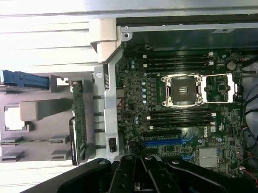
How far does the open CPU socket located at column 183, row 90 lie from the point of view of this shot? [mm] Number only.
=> 362
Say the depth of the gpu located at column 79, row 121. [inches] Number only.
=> 12.3
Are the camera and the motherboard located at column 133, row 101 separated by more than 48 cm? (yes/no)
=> no
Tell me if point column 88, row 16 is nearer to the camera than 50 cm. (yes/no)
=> yes
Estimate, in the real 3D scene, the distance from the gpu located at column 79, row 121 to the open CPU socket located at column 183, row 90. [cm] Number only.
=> 23.6
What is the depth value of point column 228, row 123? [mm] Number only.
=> 371
